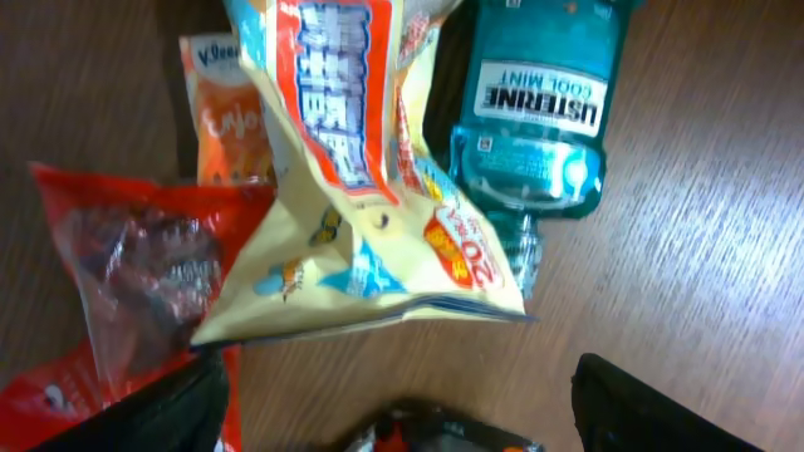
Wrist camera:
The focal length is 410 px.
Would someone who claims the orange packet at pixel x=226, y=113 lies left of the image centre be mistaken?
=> no
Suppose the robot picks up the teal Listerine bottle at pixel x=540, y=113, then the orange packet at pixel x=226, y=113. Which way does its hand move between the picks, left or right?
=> left
